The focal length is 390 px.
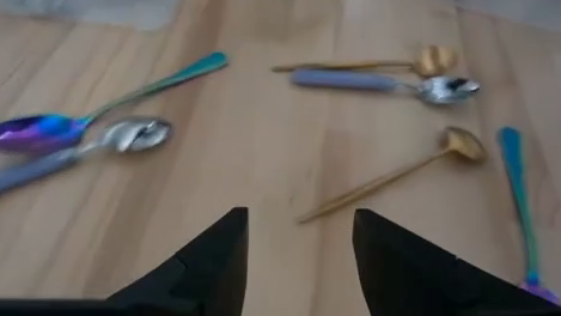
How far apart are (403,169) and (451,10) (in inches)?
9.97

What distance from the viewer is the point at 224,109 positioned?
32.7 cm

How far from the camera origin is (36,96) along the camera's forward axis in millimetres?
316

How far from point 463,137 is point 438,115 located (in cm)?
3.7

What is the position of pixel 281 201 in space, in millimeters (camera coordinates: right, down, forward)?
(1, 31, 279)

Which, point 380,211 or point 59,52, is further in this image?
point 59,52

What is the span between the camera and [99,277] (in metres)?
0.234

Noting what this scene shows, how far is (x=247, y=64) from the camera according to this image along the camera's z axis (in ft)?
1.191

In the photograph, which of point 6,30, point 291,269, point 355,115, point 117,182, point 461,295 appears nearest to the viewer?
point 461,295

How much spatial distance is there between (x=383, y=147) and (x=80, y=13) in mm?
314

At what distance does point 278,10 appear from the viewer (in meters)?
0.420

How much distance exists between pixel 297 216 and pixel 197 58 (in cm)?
18.4

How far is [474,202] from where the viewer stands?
29.4 cm

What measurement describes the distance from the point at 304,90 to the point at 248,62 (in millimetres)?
61

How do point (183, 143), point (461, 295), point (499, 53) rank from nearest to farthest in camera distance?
1. point (461, 295)
2. point (183, 143)
3. point (499, 53)

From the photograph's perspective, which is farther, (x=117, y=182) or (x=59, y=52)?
(x=59, y=52)

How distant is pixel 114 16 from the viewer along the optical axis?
37.4 cm

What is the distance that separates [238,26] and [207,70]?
7.5 centimetres

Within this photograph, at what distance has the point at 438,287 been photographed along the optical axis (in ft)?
0.211

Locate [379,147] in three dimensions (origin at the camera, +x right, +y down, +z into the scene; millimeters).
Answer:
(81, -8, 317)

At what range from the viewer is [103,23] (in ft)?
1.244

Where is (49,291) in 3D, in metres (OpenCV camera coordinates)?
(-0.138, 0.080, 0.225)

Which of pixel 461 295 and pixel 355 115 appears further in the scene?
pixel 355 115
